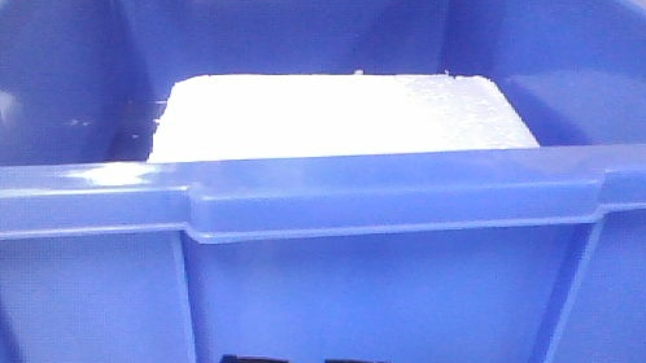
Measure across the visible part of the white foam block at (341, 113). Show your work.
Physical size ≈ 25.4 cm
Edges: (158, 120), (512, 108)
Apparent size = √((512 - 158)² + (120 - 108)²) = 354 px
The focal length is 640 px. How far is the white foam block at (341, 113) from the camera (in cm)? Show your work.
Depth = focal length × physical size / apparent size = 640 × 25.4 / 354 = 45.9 cm
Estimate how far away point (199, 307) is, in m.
0.227
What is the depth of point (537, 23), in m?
0.445
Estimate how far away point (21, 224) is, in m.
0.185
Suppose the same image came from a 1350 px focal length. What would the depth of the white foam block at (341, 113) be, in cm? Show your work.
Depth = focal length × physical size / apparent size = 1350 × 25.4 / 354 = 96.9 cm
